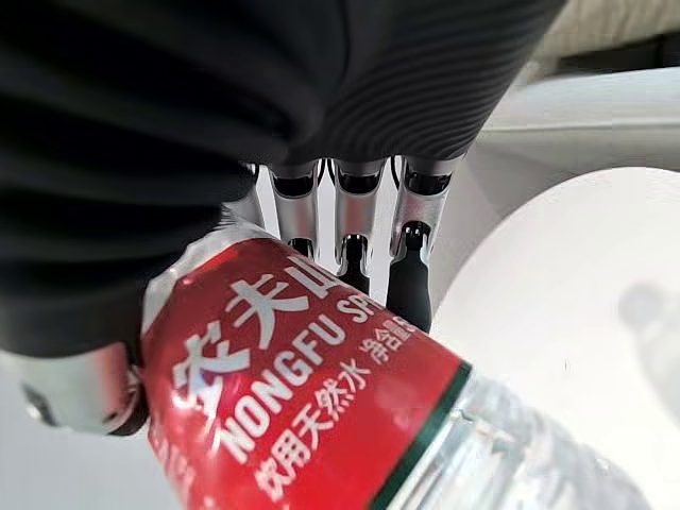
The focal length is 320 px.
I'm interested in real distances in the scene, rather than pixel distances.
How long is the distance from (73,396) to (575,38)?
2.068 feet

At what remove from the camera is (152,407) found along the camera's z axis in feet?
0.247

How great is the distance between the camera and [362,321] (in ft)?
0.260

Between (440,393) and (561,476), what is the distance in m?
0.027

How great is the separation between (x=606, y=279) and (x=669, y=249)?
0.149 feet

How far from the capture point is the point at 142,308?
0.234 ft

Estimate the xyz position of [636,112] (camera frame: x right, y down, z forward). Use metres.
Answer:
(0.291, -0.148, 0.299)

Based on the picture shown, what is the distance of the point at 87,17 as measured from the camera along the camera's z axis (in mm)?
37

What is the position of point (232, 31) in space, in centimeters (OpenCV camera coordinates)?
(-1.3, -3.1, 4.2)

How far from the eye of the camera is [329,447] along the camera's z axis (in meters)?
0.061

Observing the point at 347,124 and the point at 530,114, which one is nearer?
the point at 347,124

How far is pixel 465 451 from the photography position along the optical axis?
6.3 cm

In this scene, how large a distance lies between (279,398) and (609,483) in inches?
2.75

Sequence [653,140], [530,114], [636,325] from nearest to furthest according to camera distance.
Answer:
[636,325]
[653,140]
[530,114]

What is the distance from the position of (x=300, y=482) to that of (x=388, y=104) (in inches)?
2.86

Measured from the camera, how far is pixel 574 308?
10.82 inches

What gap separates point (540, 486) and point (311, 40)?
0.087 meters

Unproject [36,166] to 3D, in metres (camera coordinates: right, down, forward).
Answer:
(-0.040, -0.014, 0.043)

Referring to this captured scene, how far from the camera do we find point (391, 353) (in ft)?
0.240

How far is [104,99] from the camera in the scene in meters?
0.042

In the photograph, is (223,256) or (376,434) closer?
(376,434)

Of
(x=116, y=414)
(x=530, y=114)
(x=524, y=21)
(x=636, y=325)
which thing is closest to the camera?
(x=524, y=21)
